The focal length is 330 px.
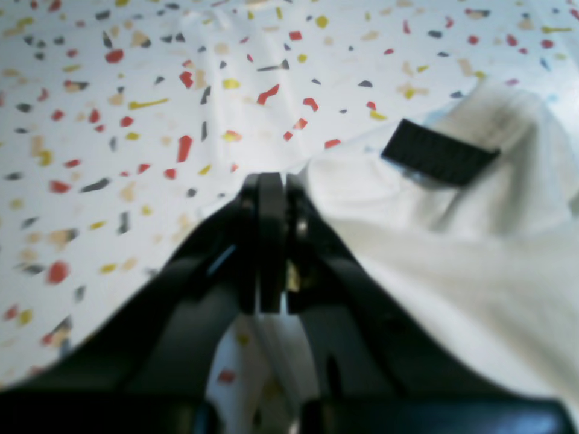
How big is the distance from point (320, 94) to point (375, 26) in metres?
0.071

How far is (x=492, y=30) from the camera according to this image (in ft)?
0.785

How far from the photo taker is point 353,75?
9.01 inches

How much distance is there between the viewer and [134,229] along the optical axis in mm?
196

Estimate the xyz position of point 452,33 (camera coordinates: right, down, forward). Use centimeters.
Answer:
(11.5, -13.0, 23.9)

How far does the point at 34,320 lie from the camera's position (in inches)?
7.04

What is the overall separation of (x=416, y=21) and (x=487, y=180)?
13.4 centimetres

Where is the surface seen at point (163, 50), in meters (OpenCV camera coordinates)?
(-0.094, -0.124, 0.239)

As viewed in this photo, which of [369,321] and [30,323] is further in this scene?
[30,323]

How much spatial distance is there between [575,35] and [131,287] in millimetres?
339

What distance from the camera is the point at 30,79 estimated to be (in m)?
0.232

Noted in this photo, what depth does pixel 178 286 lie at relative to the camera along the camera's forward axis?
0.069 m

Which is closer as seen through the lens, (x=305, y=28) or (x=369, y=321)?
(x=369, y=321)

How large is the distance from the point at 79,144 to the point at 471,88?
0.869 feet

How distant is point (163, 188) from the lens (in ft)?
0.673

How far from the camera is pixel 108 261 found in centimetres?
19.0

